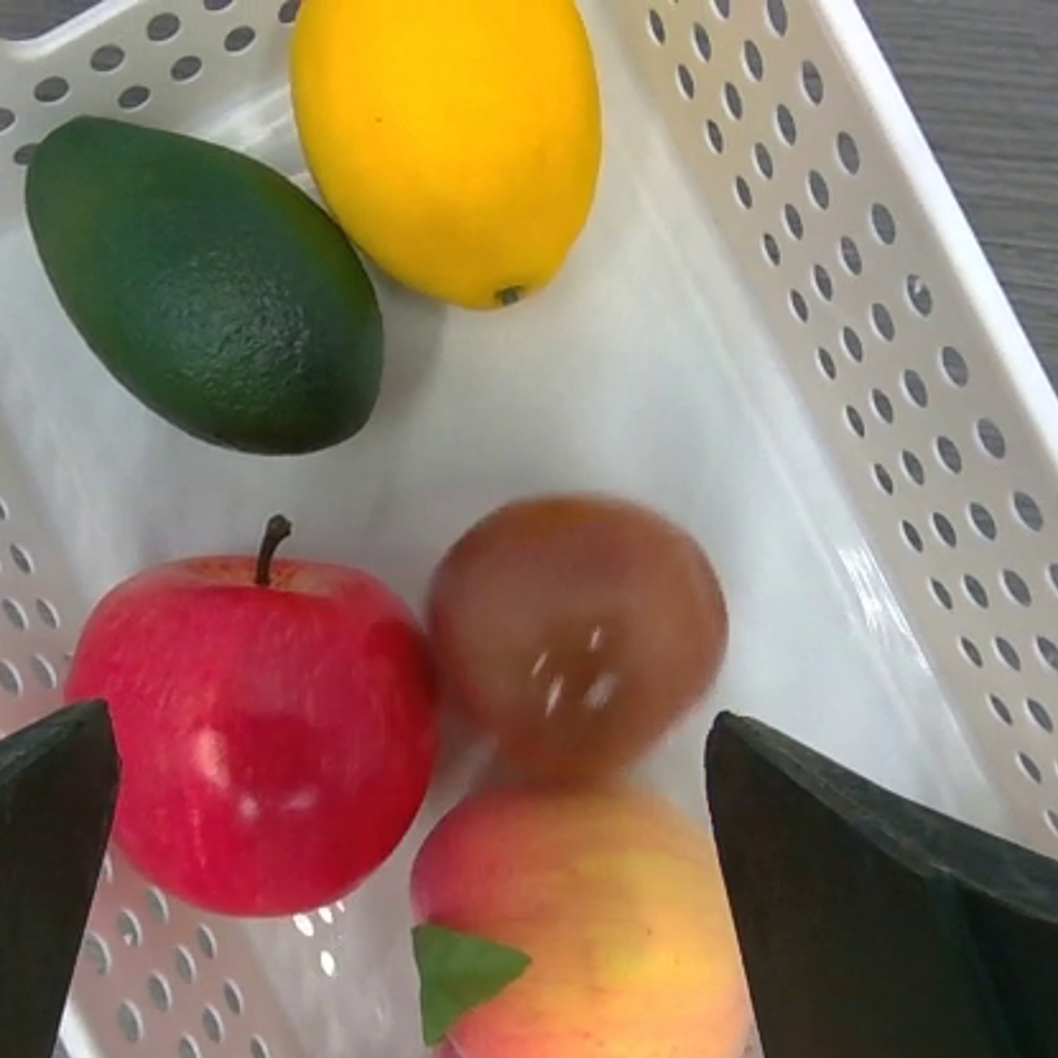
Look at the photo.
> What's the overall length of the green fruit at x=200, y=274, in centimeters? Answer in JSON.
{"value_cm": 9.6}
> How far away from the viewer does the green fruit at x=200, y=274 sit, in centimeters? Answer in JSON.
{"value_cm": 20.6}
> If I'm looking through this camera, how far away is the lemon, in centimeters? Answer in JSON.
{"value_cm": 19.8}
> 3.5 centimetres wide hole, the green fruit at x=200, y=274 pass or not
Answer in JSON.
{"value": false}
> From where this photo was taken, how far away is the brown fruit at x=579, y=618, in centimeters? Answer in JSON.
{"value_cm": 18.7}
